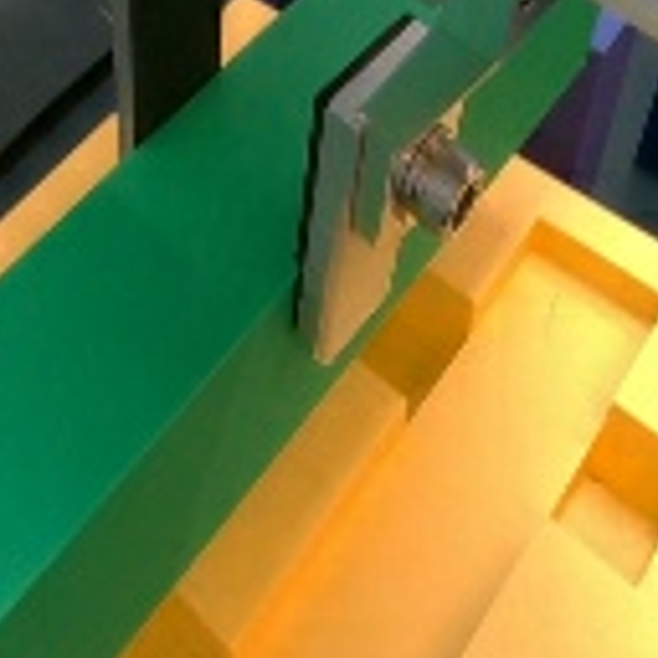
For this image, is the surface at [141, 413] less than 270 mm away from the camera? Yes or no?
yes
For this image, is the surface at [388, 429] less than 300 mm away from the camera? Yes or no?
yes
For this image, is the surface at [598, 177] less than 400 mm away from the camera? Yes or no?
yes
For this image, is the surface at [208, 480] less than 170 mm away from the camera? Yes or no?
yes
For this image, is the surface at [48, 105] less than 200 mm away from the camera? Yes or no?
no
